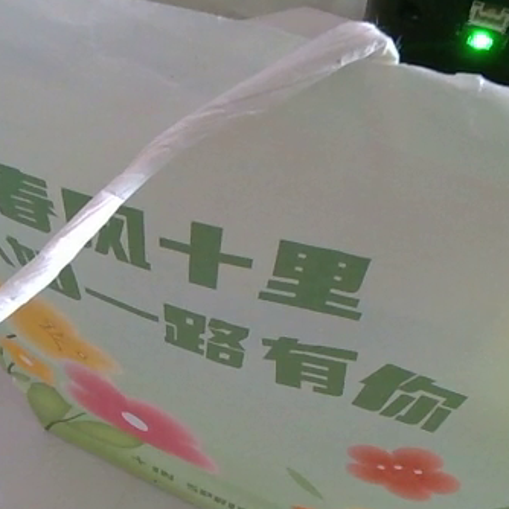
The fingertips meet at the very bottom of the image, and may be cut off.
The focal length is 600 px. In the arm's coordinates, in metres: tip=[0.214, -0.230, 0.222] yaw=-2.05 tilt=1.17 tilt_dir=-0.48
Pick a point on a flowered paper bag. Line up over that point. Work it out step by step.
Flowered paper bag: pixel (389, 304)
Where the gripper would land: below the image
Error right in the image ≈ 0.024 m
Error up in the image ≈ 0.027 m
Image right, in the arm's axes = (cos(yaw), sin(yaw)) = (cos(-2.05), sin(-2.05)) = (-0.461, -0.887)
Image up, in the arm's axes = (-sin(yaw), cos(yaw)) = (0.887, -0.461)
Move = error right · image right + error up · image up = 0.024 · (-0.461, -0.887) + 0.027 · (0.887, -0.461) = (0.013, -0.034) m
Goal = tip + move = (0.214, -0.230) + (0.013, -0.034) = (0.227, -0.264) m
Distance to move = √(0.013² + (-0.034)²) = 0.036 m
Lined up before the move (within 0.02 m)? 0.036 ≥ 0.02, so no
